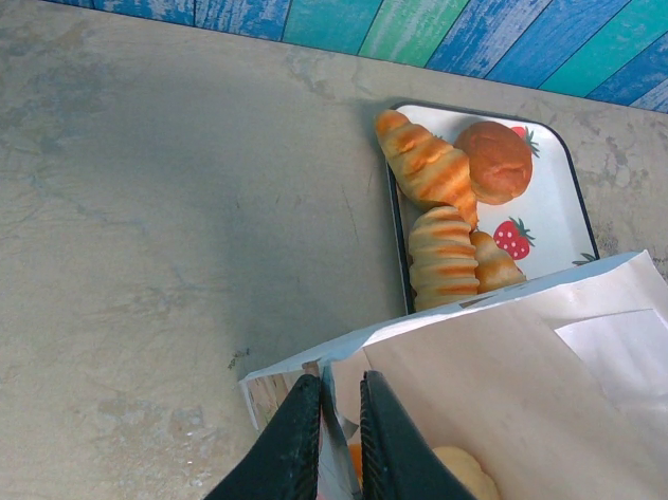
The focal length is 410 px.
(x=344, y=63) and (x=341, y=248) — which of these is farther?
(x=344, y=63)

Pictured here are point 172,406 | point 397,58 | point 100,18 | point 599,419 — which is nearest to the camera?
point 599,419

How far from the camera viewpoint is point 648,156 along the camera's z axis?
609 mm

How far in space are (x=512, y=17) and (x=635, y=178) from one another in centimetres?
30.0

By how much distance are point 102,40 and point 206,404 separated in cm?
34.5

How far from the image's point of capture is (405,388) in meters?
0.321

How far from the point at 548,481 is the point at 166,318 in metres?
0.282

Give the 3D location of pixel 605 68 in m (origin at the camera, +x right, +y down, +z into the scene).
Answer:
(0.382, -0.257, 0.573)

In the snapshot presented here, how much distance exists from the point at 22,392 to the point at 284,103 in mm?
334

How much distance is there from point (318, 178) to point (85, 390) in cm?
26.6

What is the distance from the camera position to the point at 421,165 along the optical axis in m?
0.398

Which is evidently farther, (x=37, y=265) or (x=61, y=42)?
(x=61, y=42)

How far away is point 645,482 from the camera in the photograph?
17.4 centimetres

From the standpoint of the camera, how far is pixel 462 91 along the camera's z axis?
523mm

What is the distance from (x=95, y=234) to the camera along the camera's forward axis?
33.2 centimetres

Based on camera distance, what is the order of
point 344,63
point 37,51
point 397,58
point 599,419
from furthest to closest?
point 397,58, point 344,63, point 37,51, point 599,419

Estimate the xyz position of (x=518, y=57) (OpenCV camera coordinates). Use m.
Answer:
(0.242, -0.253, 0.537)

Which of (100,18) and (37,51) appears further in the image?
(100,18)

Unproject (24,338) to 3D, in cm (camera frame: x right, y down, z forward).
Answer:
(-22.1, 6.4, 29.4)

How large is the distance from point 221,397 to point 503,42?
1.694 ft

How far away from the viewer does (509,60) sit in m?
0.541

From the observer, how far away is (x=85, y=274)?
1.051 feet

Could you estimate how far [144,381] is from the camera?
31.0 cm
